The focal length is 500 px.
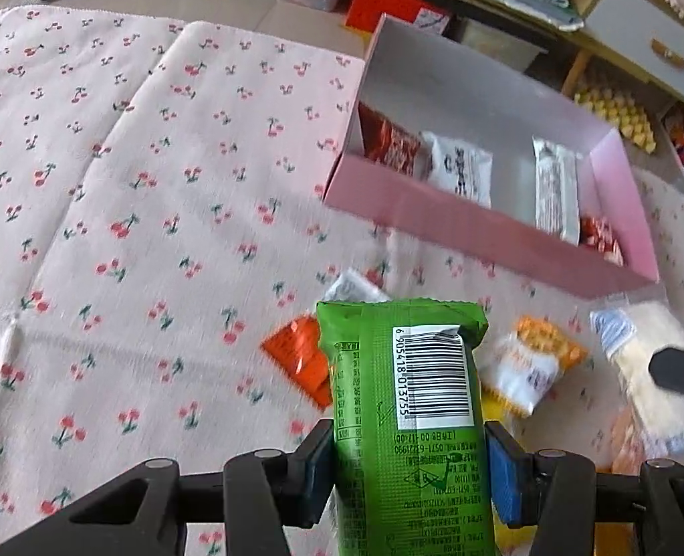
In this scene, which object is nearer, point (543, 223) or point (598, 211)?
point (543, 223)

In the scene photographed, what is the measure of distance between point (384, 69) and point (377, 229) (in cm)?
18.5

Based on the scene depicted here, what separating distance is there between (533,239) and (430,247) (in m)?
0.07

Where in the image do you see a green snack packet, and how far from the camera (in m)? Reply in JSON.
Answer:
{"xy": [406, 397], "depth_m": 0.130}

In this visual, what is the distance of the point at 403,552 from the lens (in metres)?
0.11

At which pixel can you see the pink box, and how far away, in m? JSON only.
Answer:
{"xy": [480, 226], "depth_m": 0.300}

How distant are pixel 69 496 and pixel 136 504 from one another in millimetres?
143

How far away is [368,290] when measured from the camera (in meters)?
0.27

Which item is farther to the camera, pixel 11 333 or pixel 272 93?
pixel 272 93

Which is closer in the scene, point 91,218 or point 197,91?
point 91,218

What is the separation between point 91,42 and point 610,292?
0.46 metres

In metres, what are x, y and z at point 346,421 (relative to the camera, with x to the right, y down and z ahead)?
(0.001, 0.038, 0.131)

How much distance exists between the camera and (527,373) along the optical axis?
0.26 metres

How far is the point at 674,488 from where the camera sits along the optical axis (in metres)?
0.07

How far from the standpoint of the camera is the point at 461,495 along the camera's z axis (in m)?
0.11

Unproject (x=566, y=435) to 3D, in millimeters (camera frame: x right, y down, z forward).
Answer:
(136, 95, 271)

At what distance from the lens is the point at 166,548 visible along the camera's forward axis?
69 millimetres

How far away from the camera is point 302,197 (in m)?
0.31

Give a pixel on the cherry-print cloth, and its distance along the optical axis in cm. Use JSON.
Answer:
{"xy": [78, 195], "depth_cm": 26.8}

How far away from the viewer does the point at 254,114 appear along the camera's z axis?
339mm
